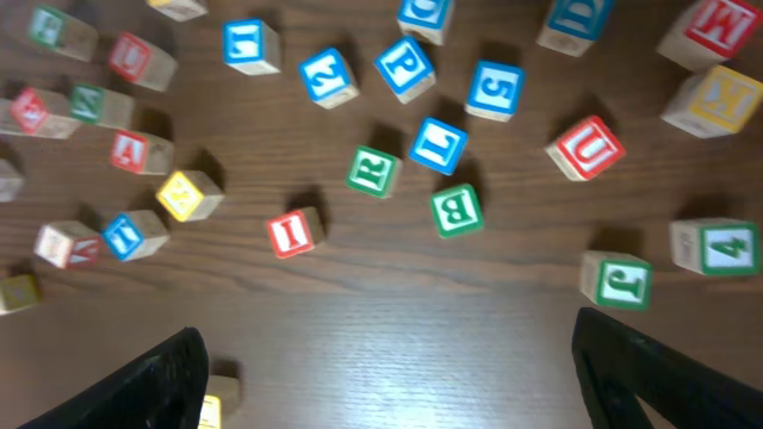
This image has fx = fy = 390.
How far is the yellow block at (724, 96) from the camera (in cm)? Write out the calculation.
Actual span: about 3.2 cm
Endpoints: (701, 85), (753, 111)
Span in pixels = sqrt((753 - 701)^2 + (111 - 85)^2) = 58 px
Depth = focal length * actual span / span in pixels = 390 * 3.2 / 58 = 21.5 cm
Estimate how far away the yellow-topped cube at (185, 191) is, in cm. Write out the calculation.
Actual span: about 4.2 cm
Endpoints: (170, 176), (209, 215)
Span in pixels = sqrt((209 - 170)^2 + (215 - 176)^2) = 55 px
Depth = focal length * actual span / span in pixels = 390 * 4.2 / 55 = 29.8 cm
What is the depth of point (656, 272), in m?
0.26
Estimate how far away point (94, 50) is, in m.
0.34
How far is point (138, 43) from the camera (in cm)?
29.7
